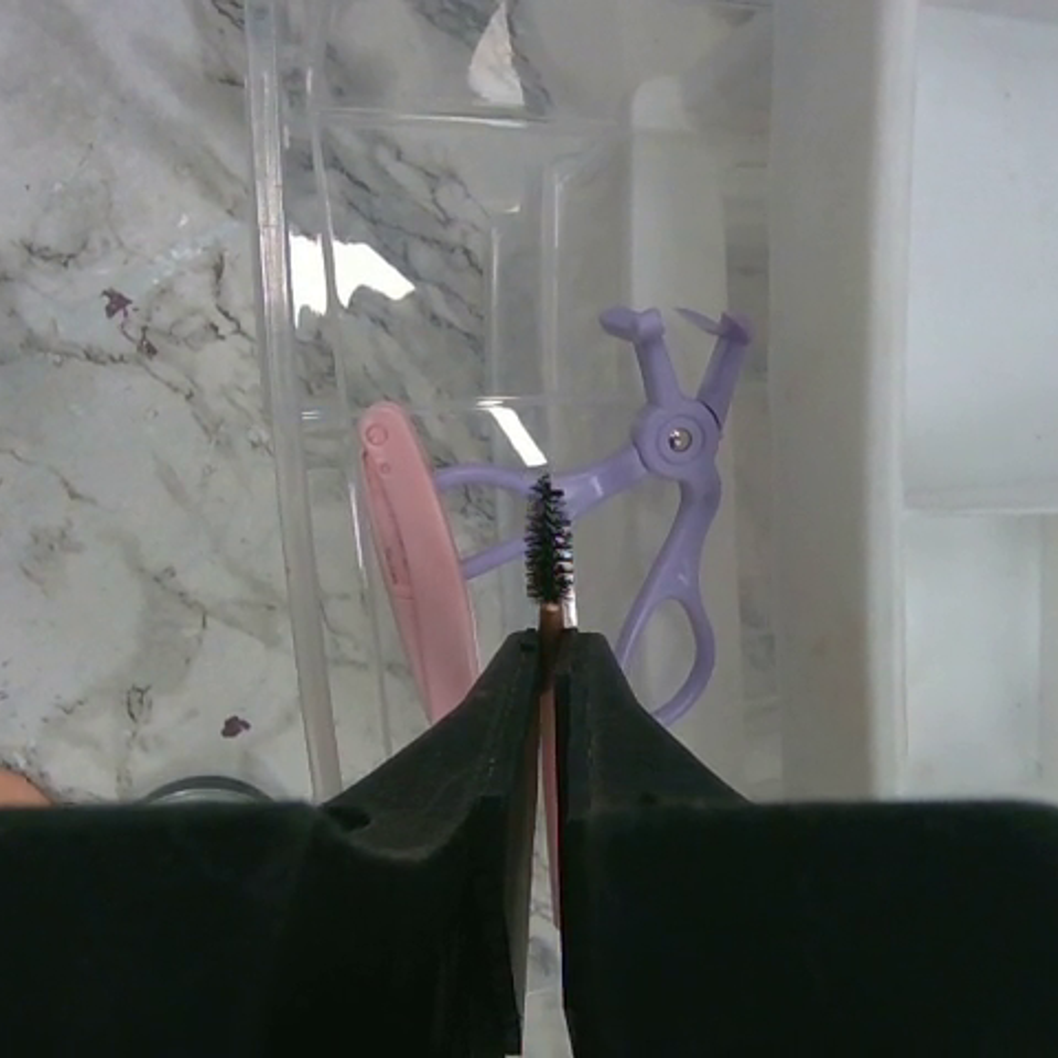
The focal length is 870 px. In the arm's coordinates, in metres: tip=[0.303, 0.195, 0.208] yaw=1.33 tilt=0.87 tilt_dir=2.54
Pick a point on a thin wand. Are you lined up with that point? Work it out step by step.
Thin wand: at (543, 541)
Spot straight below the gripper: (387, 556)
Gap right in the image: about -0.007 m, after correcting for the viewing angle (in raw pixels, the point is right of the landing spot)
Gap up in the image: about 0.019 m
Image right, in the arm's axes = (cos(yaw), sin(yaw)) = (cos(1.33), sin(1.33)) = (0.238, 0.971)
Image up, in the arm's axes = (-sin(yaw), cos(yaw)) = (-0.971, 0.238)
Move = gap right * image right + gap up * image up = -0.007 * (0.238, 0.971) + 0.019 * (-0.971, 0.238) = (-0.020, -0.002) m
New position = tip + move = (0.303, 0.195) + (-0.020, -0.002) = (0.283, 0.193) m
Distance to move = sqrt((-0.020)^2 + (-0.002)^2) = 0.02010 m
Lined up (within 0.02 m)? 0.02010 >= 0.02, so no
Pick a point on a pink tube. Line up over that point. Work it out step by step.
Pink tube: at (411, 563)
Spot straight below the gripper: (387, 556)
Gap right in the image: about -0.018 m, after correcting for the viewing angle (in raw pixels, the point is right of the landing spot)
Gap up in the image: about 0.012 m
Image right, in the arm's axes = (cos(yaw), sin(yaw)) = (cos(1.33), sin(1.33)) = (0.238, 0.971)
Image up, in the arm's axes = (-sin(yaw), cos(yaw)) = (-0.971, 0.238)
Move = gap right * image right + gap up * image up = -0.018 * (0.238, 0.971) + 0.012 * (-0.971, 0.238) = (-0.016, -0.015) m
New position = tip + move = (0.303, 0.195) + (-0.016, -0.015) = (0.287, 0.180) m
Distance to move = sqrt((-0.016)^2 + (-0.015)^2) = 0.022 m
Already lined up (within 0.02 m)? 0.022 >= 0.02, so no
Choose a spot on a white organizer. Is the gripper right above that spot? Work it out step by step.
White organizer: at (1032, 287)
Spot straight below the gripper: (387, 556)
Gap right in the image: about 0.091 m
Gap up in the image: about 0.065 m
Image right, in the arm's axes = (cos(yaw), sin(yaw)) = (cos(1.33), sin(1.33)) = (0.238, 0.971)
Image up, in the arm's axes = (-sin(yaw), cos(yaw)) = (-0.971, 0.238)
Move = gap right * image right + gap up * image up = 0.091 * (0.238, 0.971) + 0.065 * (-0.971, 0.238) = (-0.041, 0.104) m
New position = tip + move = (0.303, 0.195) + (-0.041, 0.104) = (0.262, 0.299) m
Distance to move = sqrt((-0.041)^2 + 0.104^2) = 0.112 m
Lined up (within 0.02 m)? 0.112 >= 0.02, so no
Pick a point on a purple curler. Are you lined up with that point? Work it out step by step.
Purple curler: at (677, 439)
Spot straight below the gripper: (387, 556)
Gap right in the image: about 0.038 m
Gap up in the image: about 0.037 m
Image right, in the arm's axes = (cos(yaw), sin(yaw)) = (cos(1.33), sin(1.33)) = (0.238, 0.971)
Image up, in the arm's axes = (-sin(yaw), cos(yaw)) = (-0.971, 0.238)
Move = gap right * image right + gap up * image up = 0.038 * (0.238, 0.971) + 0.037 * (-0.971, 0.238) = (-0.027, 0.046) m
New position = tip + move = (0.303, 0.195) + (-0.027, 0.046) = (0.276, 0.241) m
Distance to move = sqrt((-0.027)^2 + 0.046^2) = 0.053 m
Lined up (within 0.02 m)? 0.053 >= 0.02, so no
